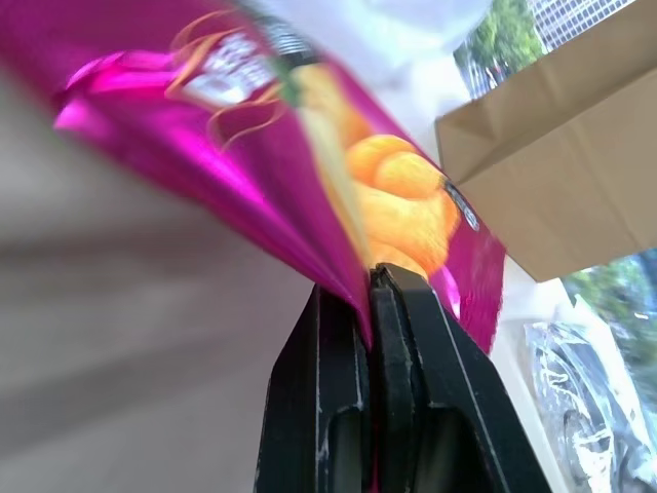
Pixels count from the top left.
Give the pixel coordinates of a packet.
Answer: (412, 205)
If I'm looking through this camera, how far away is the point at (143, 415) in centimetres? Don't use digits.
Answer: nine centimetres
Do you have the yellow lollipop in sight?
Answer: no
